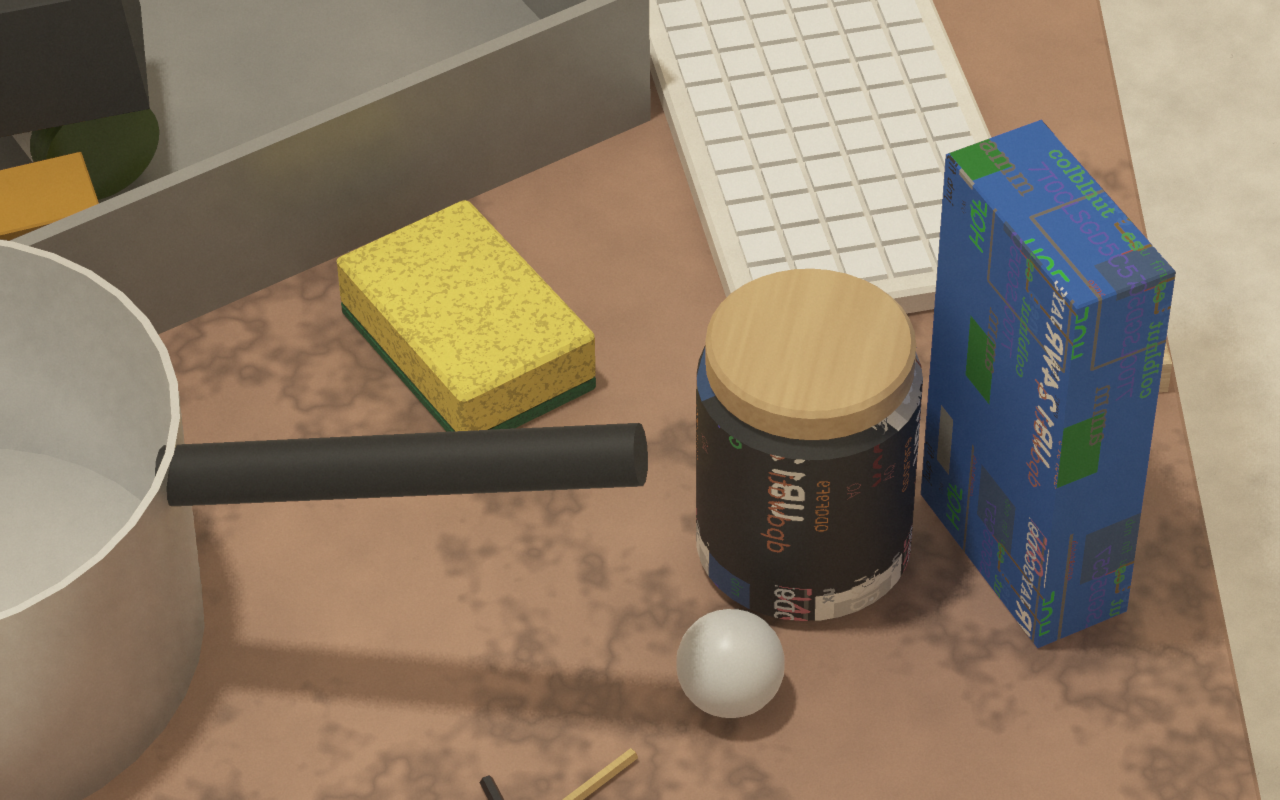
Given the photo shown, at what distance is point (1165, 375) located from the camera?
1.369 m

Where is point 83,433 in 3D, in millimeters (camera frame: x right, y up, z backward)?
(-216, -13, -1335)

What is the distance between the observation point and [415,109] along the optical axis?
1407 mm

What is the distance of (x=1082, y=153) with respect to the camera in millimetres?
1476

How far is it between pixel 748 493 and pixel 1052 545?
11.2cm

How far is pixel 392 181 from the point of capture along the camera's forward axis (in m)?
1.426

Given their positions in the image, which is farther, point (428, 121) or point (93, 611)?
point (428, 121)

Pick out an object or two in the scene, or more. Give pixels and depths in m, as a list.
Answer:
- sponge (467,322): 1.365 m
- ball (730,663): 1.238 m

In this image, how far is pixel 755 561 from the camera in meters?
1.273

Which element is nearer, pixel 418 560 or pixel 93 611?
pixel 93 611

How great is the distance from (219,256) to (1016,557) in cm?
35.3

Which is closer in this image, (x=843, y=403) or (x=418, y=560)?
(x=843, y=403)

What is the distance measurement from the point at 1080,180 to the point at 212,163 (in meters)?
0.364

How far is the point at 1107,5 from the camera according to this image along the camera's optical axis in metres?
2.671

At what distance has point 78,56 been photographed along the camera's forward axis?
1.387 m

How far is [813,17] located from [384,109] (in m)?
0.220

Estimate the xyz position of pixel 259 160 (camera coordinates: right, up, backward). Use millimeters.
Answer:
(-152, 96, -1375)

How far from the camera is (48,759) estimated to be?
121.5 centimetres
